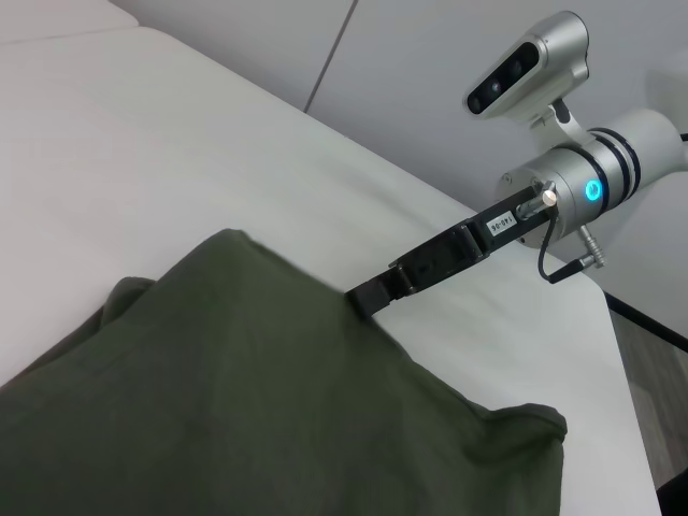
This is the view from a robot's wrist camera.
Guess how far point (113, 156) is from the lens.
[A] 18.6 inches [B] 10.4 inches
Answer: [A] 18.6 inches
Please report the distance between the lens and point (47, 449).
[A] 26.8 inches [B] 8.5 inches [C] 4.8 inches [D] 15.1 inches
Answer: [B] 8.5 inches
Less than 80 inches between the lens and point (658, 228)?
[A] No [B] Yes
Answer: [A] No
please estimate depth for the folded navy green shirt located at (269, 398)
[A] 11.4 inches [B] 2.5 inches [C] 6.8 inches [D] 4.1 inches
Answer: [A] 11.4 inches
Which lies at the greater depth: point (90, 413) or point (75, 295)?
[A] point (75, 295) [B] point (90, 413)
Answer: [A] point (75, 295)
